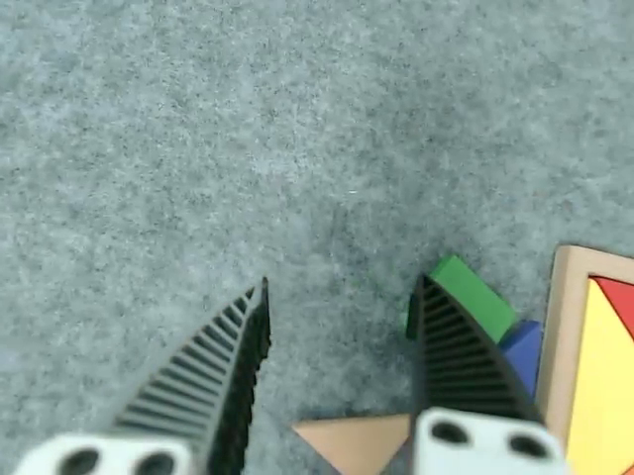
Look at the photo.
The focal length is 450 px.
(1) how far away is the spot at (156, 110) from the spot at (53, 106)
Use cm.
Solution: 3.7 centimetres
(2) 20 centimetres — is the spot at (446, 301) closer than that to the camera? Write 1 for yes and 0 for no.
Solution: 1
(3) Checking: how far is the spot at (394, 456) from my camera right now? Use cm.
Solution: 16.7 centimetres
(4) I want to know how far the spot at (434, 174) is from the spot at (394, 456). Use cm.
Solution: 11.2 centimetres
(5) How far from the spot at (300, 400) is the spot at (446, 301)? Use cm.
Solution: 7.9 centimetres
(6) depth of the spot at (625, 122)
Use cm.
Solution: 20.6 centimetres
